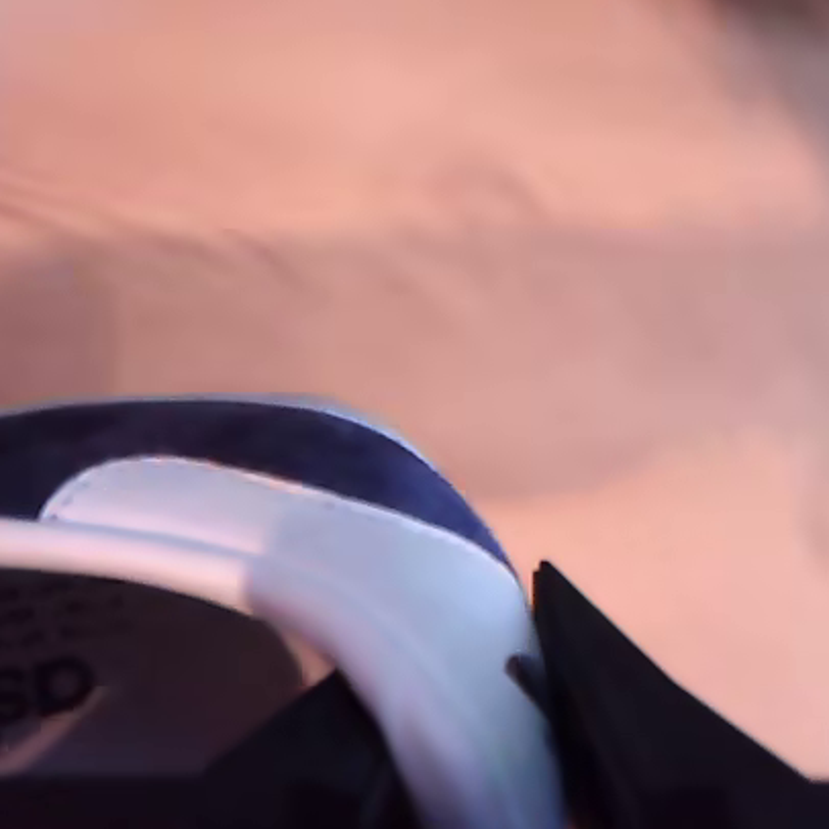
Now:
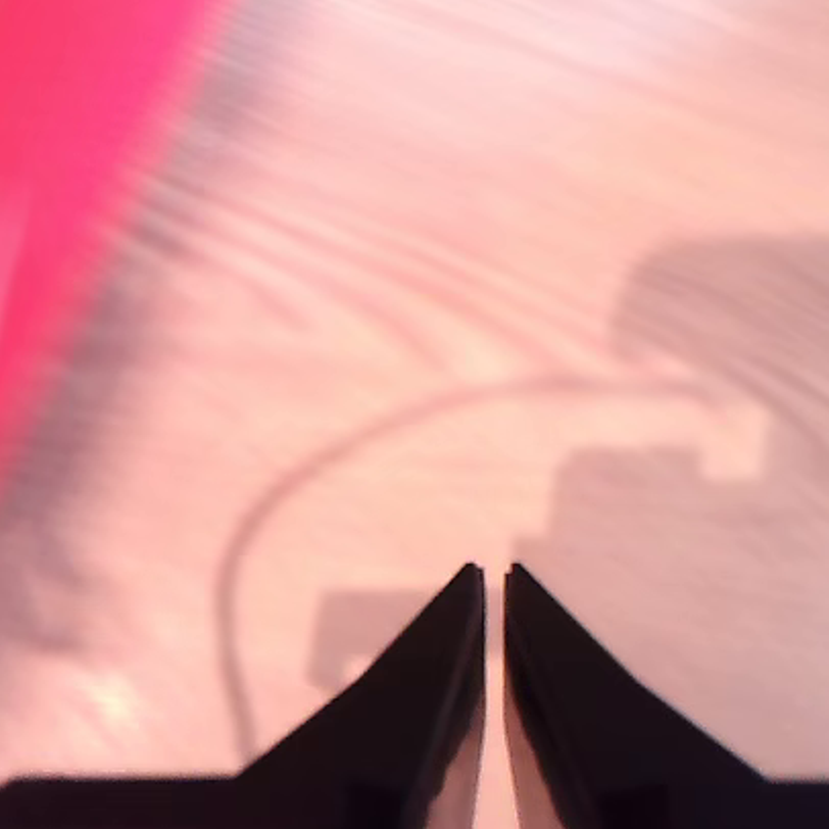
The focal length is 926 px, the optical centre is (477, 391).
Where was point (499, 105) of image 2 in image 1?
out of view
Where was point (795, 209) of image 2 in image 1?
[234, 82]
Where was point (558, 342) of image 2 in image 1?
[72, 220]
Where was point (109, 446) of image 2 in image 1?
out of view
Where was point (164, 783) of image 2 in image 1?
on the gripper
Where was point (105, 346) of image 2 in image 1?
out of view
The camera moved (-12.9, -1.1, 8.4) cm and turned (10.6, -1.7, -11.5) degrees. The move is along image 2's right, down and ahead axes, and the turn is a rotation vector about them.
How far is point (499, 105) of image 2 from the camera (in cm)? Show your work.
Same point in image 1: out of view, so can't triangulate
Depth ≈ 22.6 cm
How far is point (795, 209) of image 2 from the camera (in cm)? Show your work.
Same point in image 1: (234, 82)
Lens distortion: small
Without the rotation = (234, 82) rotated by (-10.6, 1.7, 11.5) degrees = (320, 227)
Parallax in x = 320 − 795 = -475 px
Pixels from centre = 320 − 477 = -157 px
Depth = (focal length × move right − pixels from centre × move ahead) ÷ parallax = (926 × (-12.9) − (-157) × 8.4) ÷ (-475) = (-11945.4 − (-1318.8)) ÷ (-475) = -10626.6 ÷ (-475) = 22.4 cm
